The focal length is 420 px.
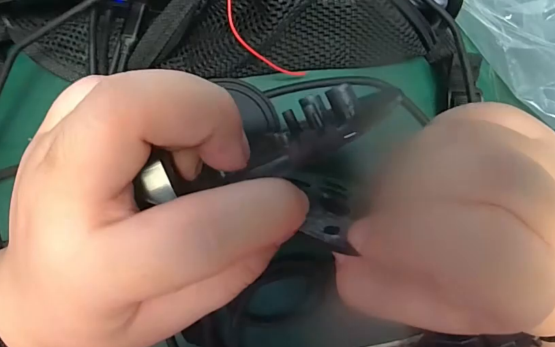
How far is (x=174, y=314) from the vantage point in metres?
0.117

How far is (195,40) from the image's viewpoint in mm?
218

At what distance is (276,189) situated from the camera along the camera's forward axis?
0.336 feet

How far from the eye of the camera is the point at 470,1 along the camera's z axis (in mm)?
252

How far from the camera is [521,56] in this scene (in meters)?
0.246

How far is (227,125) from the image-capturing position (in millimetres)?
99
